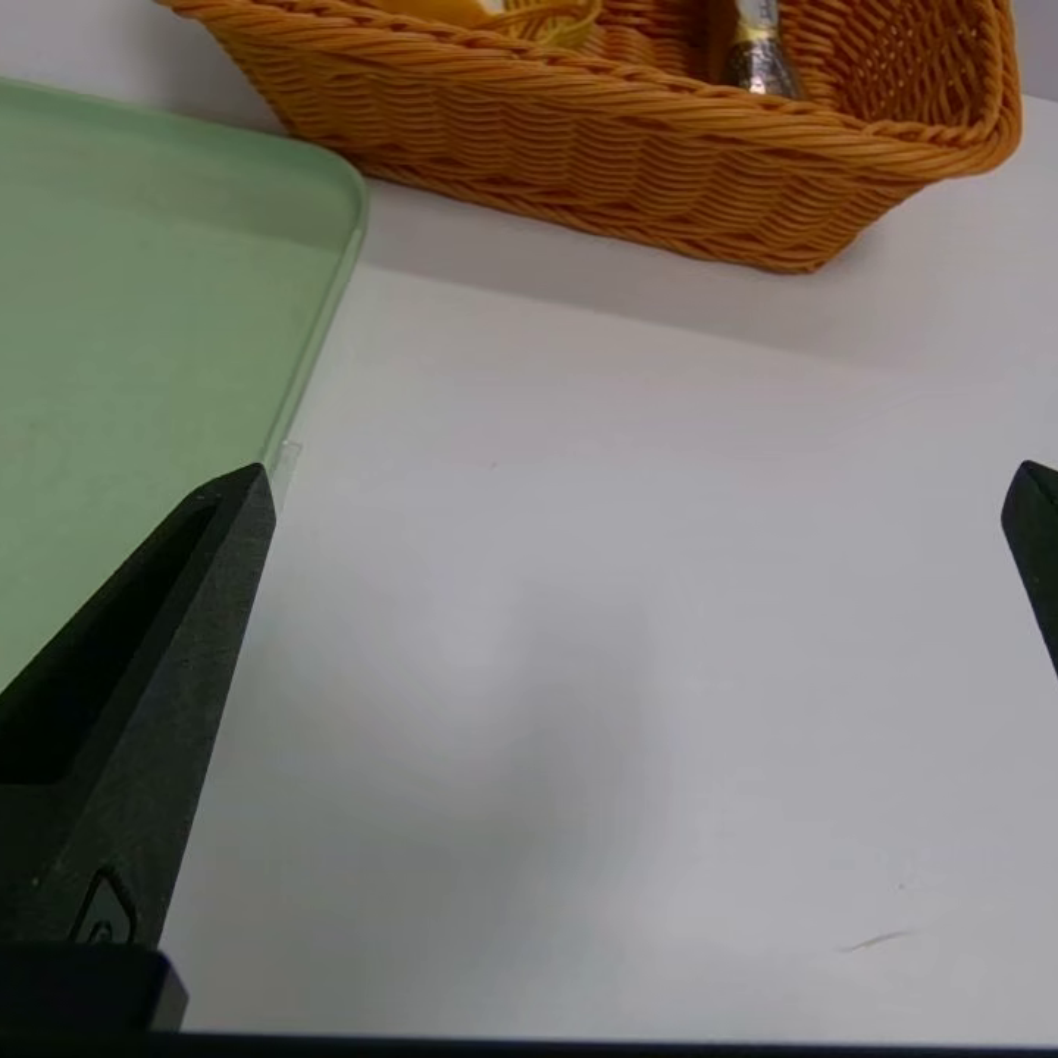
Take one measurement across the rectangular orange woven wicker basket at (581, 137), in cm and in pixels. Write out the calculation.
Physical span ≈ 25.8 cm
Edges: (297, 135), (1019, 135)
Span in the image = 1019 - 297 = 722 px
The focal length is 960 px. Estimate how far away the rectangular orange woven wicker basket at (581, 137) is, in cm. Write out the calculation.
Depth = focal length * physical span / span in the image = 960 * 25.8 / 722 = 34.3 cm
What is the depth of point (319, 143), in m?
0.369
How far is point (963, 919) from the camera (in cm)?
26.4
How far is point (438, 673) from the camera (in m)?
0.280
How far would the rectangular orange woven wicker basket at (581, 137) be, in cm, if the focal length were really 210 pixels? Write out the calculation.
Depth = focal length * physical span / span in the image = 210 * 25.8 / 722 = 7.5 cm
